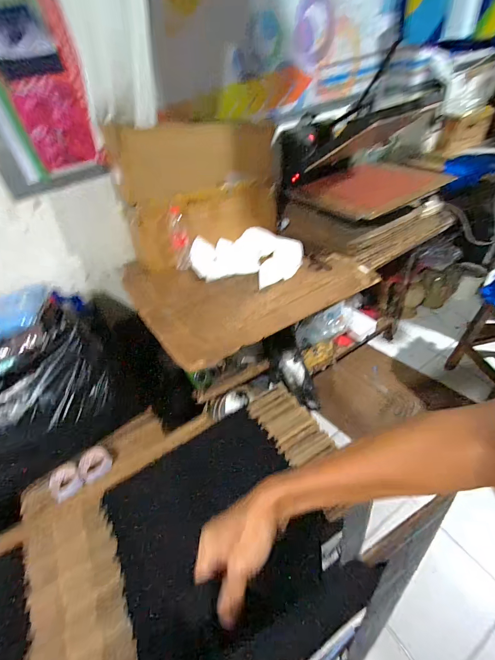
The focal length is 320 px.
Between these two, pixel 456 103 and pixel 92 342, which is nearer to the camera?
pixel 92 342

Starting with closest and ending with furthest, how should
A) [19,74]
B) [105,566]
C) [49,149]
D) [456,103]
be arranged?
[105,566], [19,74], [49,149], [456,103]

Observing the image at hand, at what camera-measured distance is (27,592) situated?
78.9 cm

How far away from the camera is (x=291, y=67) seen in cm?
136.2

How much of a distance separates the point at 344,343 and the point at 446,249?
32.77 inches

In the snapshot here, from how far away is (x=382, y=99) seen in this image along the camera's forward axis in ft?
5.897

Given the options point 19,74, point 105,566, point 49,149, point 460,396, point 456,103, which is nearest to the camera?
point 105,566

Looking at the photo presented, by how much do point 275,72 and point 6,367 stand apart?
1.492 metres

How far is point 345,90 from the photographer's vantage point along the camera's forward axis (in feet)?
5.050

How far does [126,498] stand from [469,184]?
1.960 meters

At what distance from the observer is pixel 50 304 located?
40.31 inches

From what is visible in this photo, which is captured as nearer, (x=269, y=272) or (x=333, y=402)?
(x=269, y=272)

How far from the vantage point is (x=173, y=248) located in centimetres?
125.2

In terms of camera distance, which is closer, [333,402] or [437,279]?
[333,402]

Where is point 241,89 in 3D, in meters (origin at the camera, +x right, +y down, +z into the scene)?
(-0.026, -1.002, 1.322)

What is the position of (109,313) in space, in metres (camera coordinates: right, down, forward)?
(-0.640, -0.077, 1.482)

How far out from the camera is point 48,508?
0.935 meters

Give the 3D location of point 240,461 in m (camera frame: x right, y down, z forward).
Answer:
(-0.021, 0.399, 0.981)

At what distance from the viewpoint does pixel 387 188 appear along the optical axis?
144.1 centimetres

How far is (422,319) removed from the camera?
2283 mm

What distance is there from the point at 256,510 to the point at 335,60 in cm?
188.6

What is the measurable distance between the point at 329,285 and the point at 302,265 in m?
0.153

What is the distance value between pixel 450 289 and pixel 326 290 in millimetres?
1489
